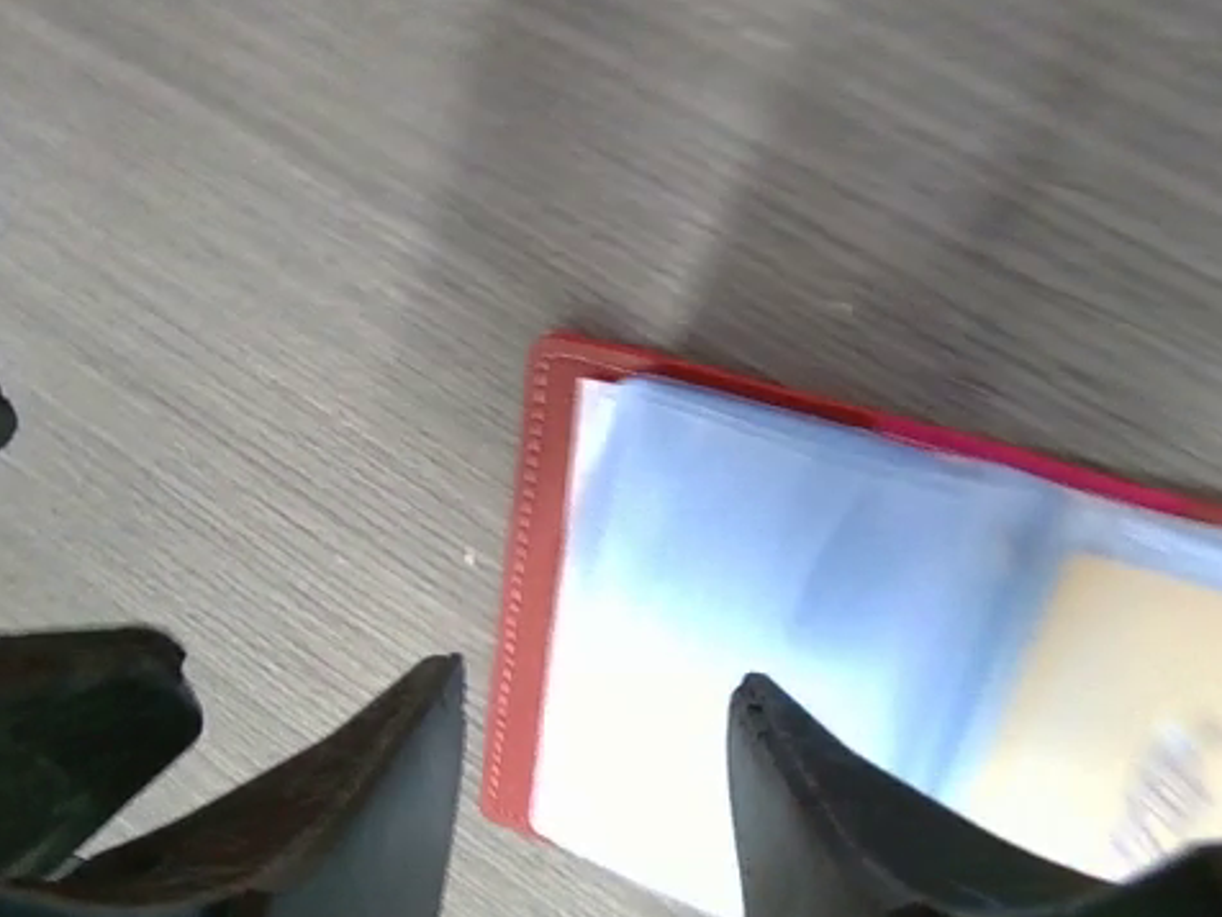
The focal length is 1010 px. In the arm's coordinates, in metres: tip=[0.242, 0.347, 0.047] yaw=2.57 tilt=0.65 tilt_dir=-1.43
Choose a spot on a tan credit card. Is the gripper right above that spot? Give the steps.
Tan credit card: at (1179, 712)
Spot straight below the gripper: (663, 620)
Gap right in the picture ≈ 0.078 m
Gap up in the picture ≈ 0.003 m
Picture right, in the arm's axes = (cos(yaw), sin(yaw)) = (cos(2.57), sin(2.57)) = (-0.841, 0.541)
Picture up, in the arm's axes = (-sin(yaw), cos(yaw)) = (-0.541, -0.841)
Move = gap right · picture right + gap up · picture up = 0.078 · (-0.841, 0.541) + 0.003 · (-0.541, -0.841) = (-0.067, 0.040) m
Target = tip + move = (0.242, 0.347) + (-0.067, 0.040) = (0.175, 0.387) m
Distance to move = √((-0.067)² + 0.040²) = 0.078 m
Lined up (within 0.02 m)? 0.078 ≥ 0.02, so no
